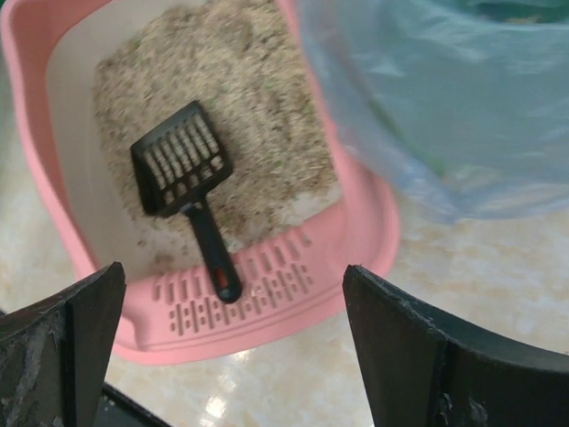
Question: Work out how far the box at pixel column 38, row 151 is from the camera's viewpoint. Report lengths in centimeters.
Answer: 30 centimeters

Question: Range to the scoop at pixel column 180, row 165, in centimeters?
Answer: 42 centimeters

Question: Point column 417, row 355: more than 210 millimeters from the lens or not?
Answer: no

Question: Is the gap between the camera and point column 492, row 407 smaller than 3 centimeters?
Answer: no

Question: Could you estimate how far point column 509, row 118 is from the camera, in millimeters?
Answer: 162 millimeters

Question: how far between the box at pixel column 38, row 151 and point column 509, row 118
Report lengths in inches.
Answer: 13 inches

